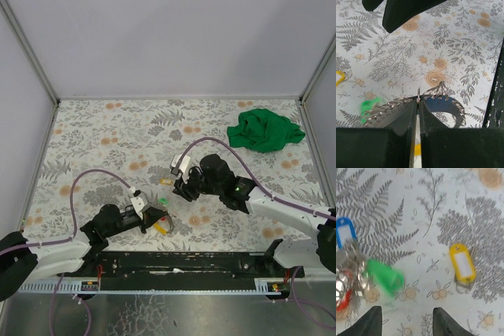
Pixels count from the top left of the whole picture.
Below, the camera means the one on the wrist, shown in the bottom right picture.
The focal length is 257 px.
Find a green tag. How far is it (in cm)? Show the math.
Location: (385, 276)
Endpoints: (368, 260), (401, 289)
Size in the image = sqrt((401 - 368)^2 + (289 - 260)^2) = 44 px
Real size ≈ 4.9 cm
Depth = focal length * real size / size in the image = 257 * 4.9 / 44 = 28.6 cm
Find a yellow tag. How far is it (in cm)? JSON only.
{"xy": [462, 263], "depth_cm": 29.7}
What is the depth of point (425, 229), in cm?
30.6
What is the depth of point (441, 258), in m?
0.30
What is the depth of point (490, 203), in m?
0.32
